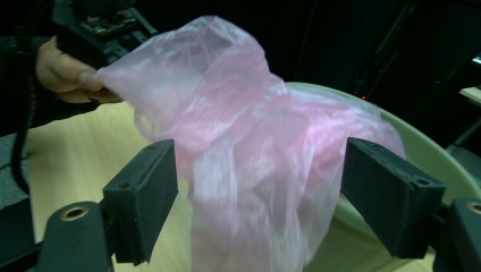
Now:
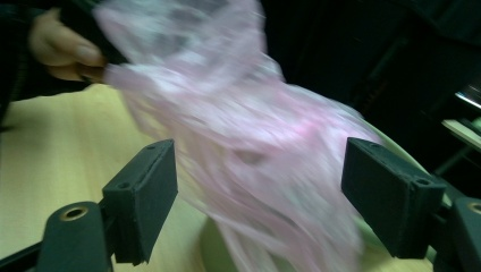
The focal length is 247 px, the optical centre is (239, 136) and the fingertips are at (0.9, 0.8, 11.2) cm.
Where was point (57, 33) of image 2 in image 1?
[60, 62]
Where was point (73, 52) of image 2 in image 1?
[77, 79]
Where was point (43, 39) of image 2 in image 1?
[48, 68]
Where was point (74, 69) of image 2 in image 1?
[81, 92]
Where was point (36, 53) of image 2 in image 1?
[43, 82]
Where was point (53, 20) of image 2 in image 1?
[55, 49]
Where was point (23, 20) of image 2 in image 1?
[26, 52]
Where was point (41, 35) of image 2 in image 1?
[45, 65]
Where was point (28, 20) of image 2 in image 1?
[34, 51]
